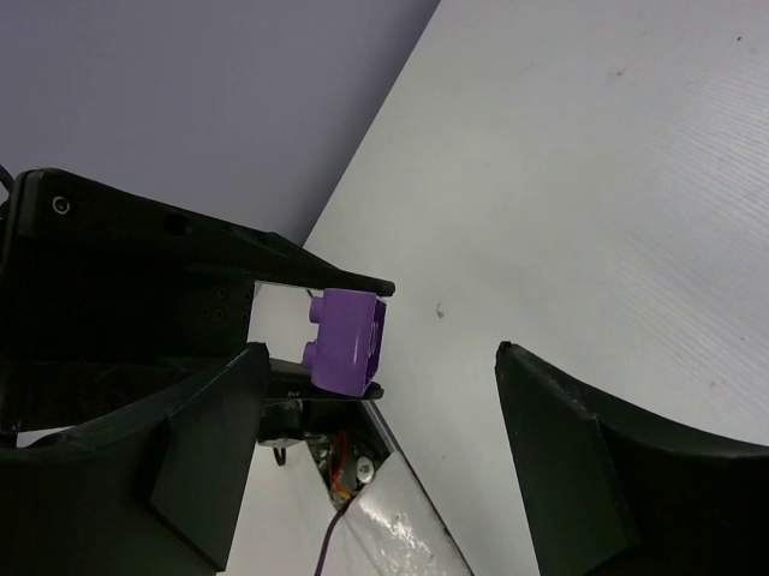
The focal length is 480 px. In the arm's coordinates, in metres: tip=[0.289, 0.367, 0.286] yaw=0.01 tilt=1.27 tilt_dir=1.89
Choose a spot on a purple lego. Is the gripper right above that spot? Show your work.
Purple lego: at (349, 340)
Spot straight below the gripper: (380, 352)
Error right in the image ~ -0.005 m
Error up in the image ~ 0.004 m
Image right, in the arm's axes = (cos(yaw), sin(yaw)) = (cos(0.01), sin(0.01)) = (1.000, 0.010)
Image up, in the arm's axes = (-sin(yaw), cos(yaw)) = (-0.010, 1.000)
Move = error right * image right + error up * image up = -0.005 * (1.000, 0.010) + 0.004 * (-0.010, 1.000) = (-0.005, 0.004) m
New position = tip + move = (0.289, 0.367) + (-0.005, 0.004) = (0.284, 0.371) m
Distance to move = sqrt((-0.005)**2 + 0.004**2) = 0.006 m
Lined up (within 0.02 m)? 0.006 < 0.02, so yes
